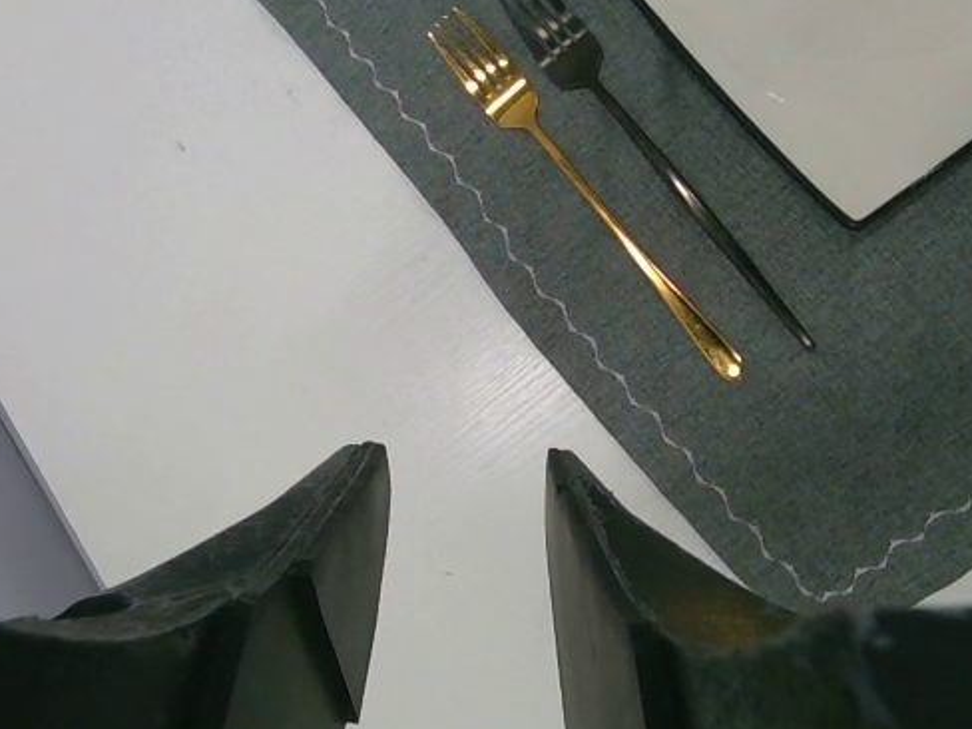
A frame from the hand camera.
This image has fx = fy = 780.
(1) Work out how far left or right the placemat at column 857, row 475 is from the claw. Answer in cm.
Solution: right: 16.2 centimetres
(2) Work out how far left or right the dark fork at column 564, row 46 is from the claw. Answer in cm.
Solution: right: 3.7 centimetres
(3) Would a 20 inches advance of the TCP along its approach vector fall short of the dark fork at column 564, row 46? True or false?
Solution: false
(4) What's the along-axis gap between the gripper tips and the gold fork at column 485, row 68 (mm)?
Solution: roughly 263 millimetres
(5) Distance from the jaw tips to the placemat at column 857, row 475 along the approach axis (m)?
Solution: roughly 0.096 metres
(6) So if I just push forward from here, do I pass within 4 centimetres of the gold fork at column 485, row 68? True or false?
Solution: false
